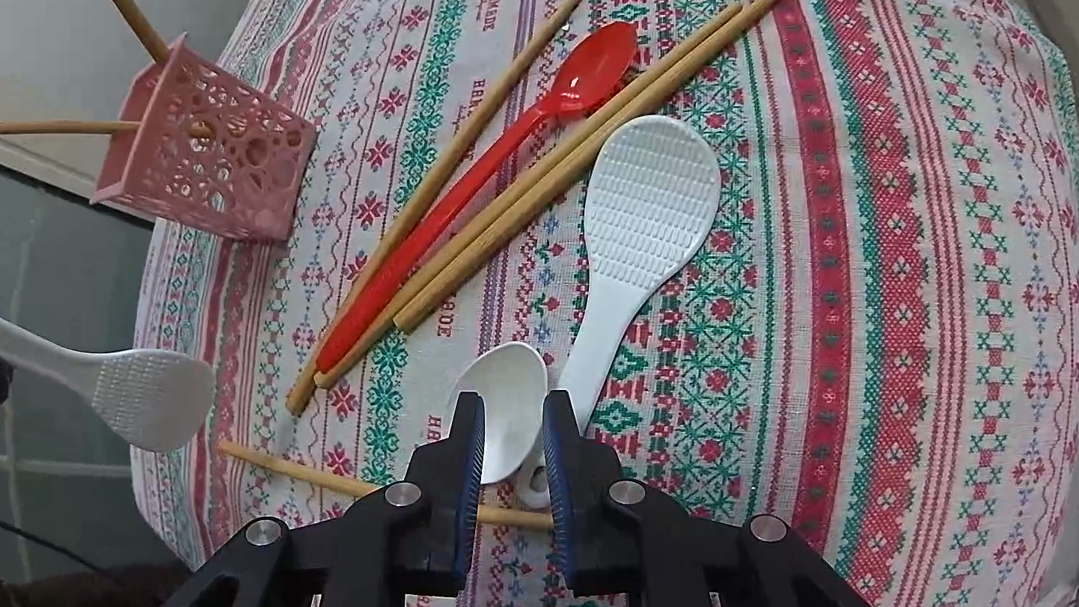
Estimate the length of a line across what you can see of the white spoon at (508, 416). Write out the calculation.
Real span ≈ 3.8 cm
Endpoints: (479, 356), (527, 453)
Span in the image = √((527 − 479)² + (453 − 356)²) = 108 px
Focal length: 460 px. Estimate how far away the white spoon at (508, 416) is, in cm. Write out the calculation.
Distance = focal length × real span ÷ span in the image = 460 × 3.8 ÷ 108 = 16.2 cm
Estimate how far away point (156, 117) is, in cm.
14.2
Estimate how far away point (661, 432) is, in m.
0.135
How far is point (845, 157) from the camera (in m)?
0.124
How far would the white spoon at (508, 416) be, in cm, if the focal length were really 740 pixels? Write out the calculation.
Distance = focal length × real span ÷ span in the image = 740 × 3.8 ÷ 108 = 26.0 cm
